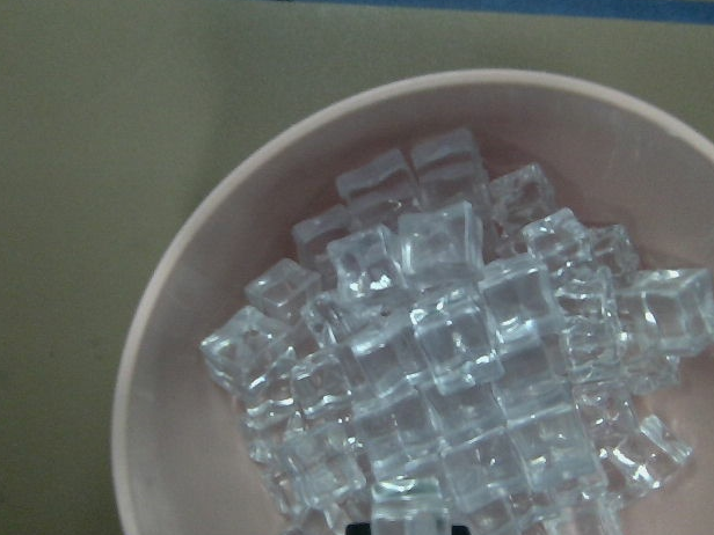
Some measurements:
* **d(point <512, 74>, the ice located at <453, 341>):** 8.6 cm.
* **point <172, 136> vs the ice located at <453, 341> closest:** The ice located at <453, 341>.
* **point <282, 79>/point <234, 345> closer to camera:** Point <234, 345>.
* **nearer to lens (point <161, 232> / point <308, 374>):** Point <308, 374>.
* **point <234, 345> / point <308, 374> distance:** 2.8 cm.
* **point <512, 74> depth value:** 13.7 cm.
* **point <270, 426> depth value:** 19.6 cm.
